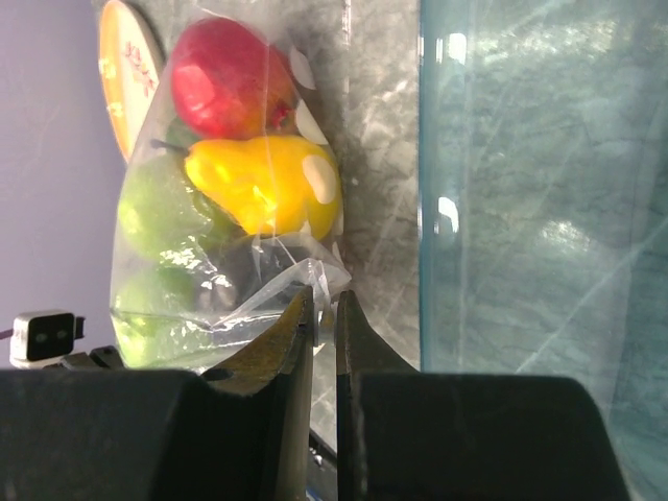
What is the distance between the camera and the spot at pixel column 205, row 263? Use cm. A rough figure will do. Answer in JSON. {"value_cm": 21}
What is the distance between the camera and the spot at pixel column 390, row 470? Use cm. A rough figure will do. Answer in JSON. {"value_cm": 3}
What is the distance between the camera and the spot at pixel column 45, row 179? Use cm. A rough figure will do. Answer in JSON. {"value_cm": 59}
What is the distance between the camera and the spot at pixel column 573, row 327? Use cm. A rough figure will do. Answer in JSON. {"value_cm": 18}
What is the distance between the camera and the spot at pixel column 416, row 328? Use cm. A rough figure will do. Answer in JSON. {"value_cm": 25}
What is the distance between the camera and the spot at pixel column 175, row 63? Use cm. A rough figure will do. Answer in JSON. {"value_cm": 23}
